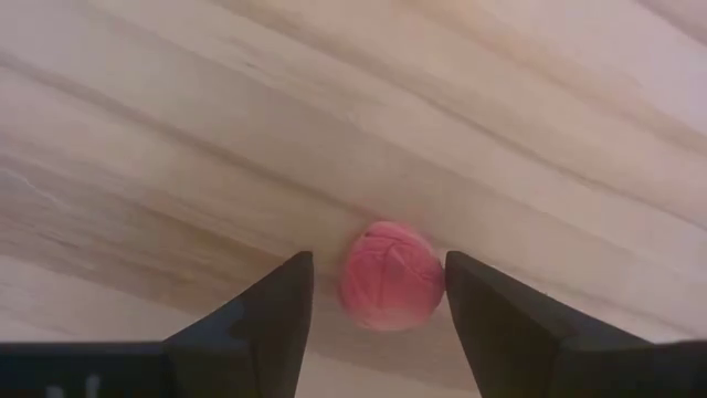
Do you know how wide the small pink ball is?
3.3 cm
